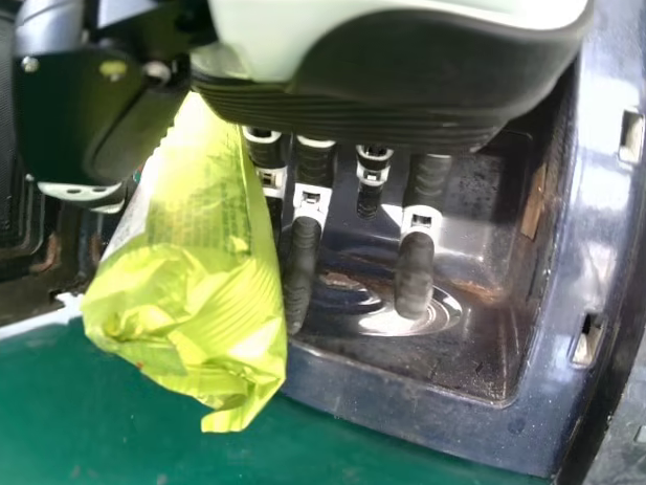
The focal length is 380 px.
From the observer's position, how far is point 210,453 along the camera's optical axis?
0.554ft

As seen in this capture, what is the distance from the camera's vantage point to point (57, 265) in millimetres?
250

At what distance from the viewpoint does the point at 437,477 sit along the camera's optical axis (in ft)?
0.558

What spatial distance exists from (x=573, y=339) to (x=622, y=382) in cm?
3.5

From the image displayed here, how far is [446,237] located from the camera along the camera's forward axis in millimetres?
457

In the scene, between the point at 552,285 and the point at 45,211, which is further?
the point at 45,211

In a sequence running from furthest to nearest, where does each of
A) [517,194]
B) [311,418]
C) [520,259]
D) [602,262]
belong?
[517,194] → [520,259] → [311,418] → [602,262]

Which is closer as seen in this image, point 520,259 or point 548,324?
point 548,324

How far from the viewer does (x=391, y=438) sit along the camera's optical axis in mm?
196

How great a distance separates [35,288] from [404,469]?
27.1 centimetres

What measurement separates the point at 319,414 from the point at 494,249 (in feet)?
1.008

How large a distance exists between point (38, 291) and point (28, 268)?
19 mm

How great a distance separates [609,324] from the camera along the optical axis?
5.46 inches

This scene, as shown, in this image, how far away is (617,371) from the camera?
0.124 m

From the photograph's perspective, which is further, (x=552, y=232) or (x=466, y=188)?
(x=466, y=188)

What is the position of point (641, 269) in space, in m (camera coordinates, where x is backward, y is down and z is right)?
(-0.122, 0.013, 0.130)

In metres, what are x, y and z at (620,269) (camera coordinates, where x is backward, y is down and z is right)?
(-0.138, 0.014, 0.132)

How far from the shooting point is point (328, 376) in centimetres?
20.1

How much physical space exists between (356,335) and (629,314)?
156 mm

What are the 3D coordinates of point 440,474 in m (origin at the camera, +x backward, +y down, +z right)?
(-0.172, 0.122, 0.059)

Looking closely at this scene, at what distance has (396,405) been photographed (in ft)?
0.612

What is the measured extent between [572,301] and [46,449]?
0.256 metres

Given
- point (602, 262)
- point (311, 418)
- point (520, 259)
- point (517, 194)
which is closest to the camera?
point (602, 262)
